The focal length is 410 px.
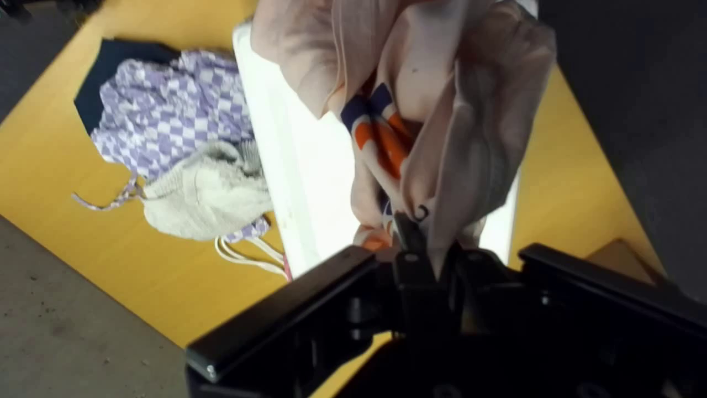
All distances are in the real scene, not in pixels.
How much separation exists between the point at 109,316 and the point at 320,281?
88.4 centimetres

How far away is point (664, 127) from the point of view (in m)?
1.284

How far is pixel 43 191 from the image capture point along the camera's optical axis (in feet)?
2.314

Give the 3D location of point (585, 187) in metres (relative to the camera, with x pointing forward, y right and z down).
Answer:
(0.591, 0.340, -0.017)

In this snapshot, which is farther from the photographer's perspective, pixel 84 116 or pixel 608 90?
pixel 608 90

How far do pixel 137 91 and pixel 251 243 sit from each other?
31.4 centimetres

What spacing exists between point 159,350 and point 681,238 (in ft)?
5.704

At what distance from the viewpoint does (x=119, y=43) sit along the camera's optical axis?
1.773ft

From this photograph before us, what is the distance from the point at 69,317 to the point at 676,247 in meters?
1.886

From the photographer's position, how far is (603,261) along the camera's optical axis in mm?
622

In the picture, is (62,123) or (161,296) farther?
(161,296)

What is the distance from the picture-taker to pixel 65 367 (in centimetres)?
72.2

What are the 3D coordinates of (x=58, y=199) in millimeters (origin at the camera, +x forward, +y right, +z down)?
(711, -516, 1)

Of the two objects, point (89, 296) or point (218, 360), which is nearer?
point (218, 360)

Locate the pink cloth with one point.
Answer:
(486, 126)

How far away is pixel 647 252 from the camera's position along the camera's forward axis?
643mm

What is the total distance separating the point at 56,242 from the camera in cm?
76.9

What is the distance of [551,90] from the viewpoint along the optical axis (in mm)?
522
